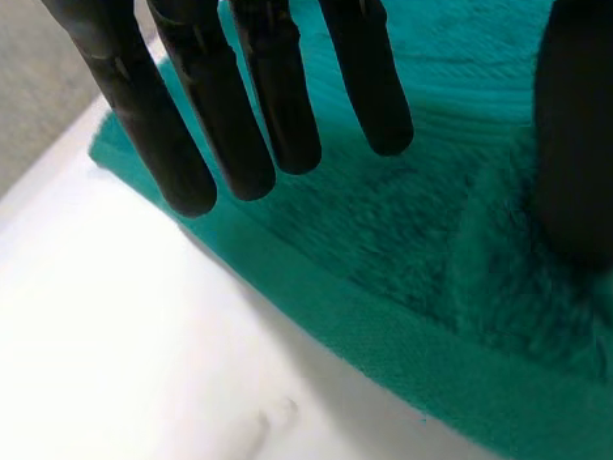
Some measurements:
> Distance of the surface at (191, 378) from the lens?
The surface at (191, 378) sits about 0.166 metres away.
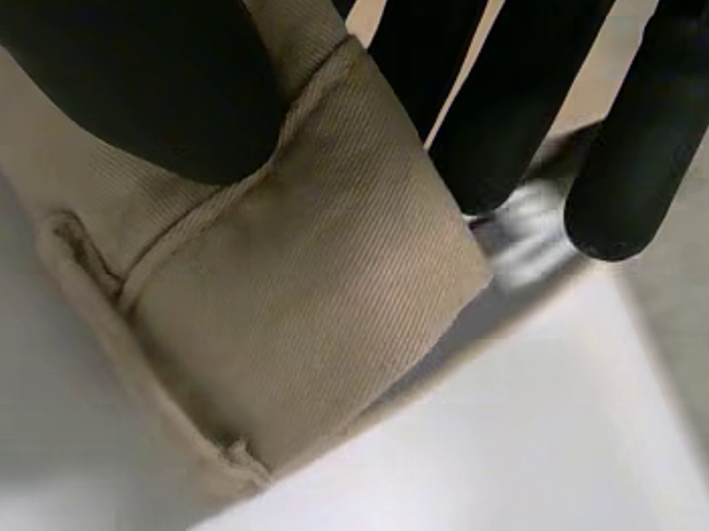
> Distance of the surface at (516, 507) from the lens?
The surface at (516, 507) sits about 0.321 metres away.
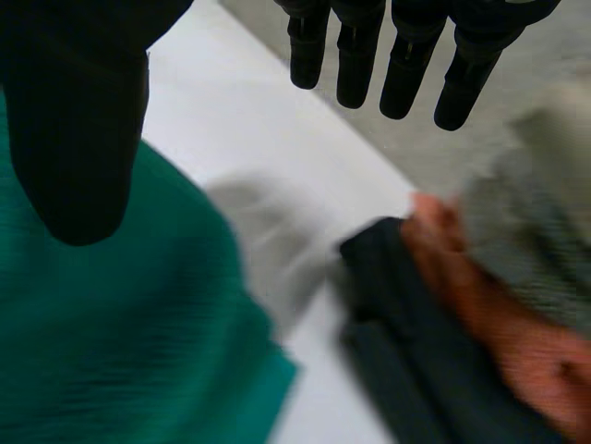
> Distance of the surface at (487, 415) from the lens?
The surface at (487, 415) sits about 0.149 metres away.
